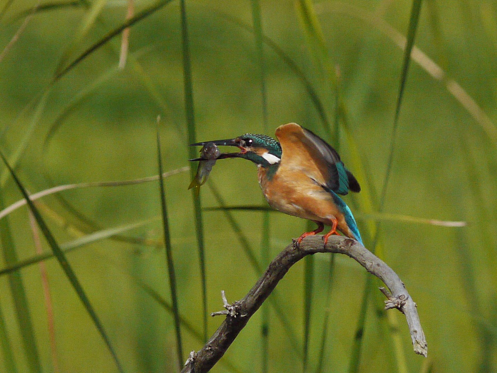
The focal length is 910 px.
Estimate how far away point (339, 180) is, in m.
0.669
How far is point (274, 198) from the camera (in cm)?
65.1
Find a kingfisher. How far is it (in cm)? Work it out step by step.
Location: (300, 177)
Opposite edges: (244, 134), (361, 240)
Size in the image = √((361 − 244)² + (240 − 134)²) = 158 px
Real size ≈ 11.5 cm
Distance from the camera = focal length × real size / size in the image = 910 × 11.5 / 158 = 66.2 cm
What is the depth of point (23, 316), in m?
0.861
